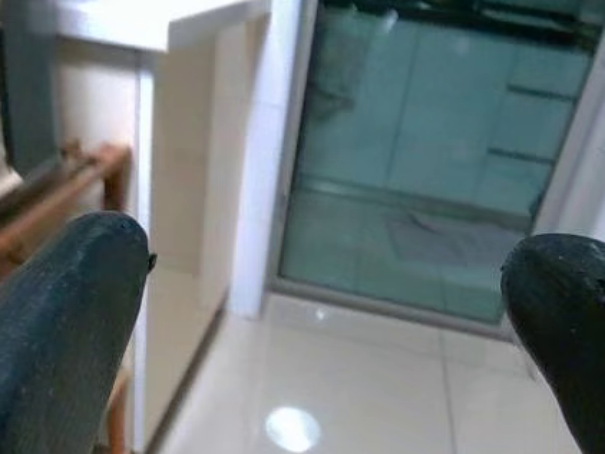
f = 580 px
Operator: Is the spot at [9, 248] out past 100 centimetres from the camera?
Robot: Nope
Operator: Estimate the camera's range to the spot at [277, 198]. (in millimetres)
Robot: 1206 millimetres
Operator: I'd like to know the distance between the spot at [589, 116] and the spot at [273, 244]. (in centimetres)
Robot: 68.2 centimetres
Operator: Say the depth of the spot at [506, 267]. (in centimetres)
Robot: 10.4 centimetres
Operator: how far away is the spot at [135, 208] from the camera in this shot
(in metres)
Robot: 0.731 metres
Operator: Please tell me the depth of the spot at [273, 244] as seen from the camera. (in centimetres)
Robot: 126.6 centimetres
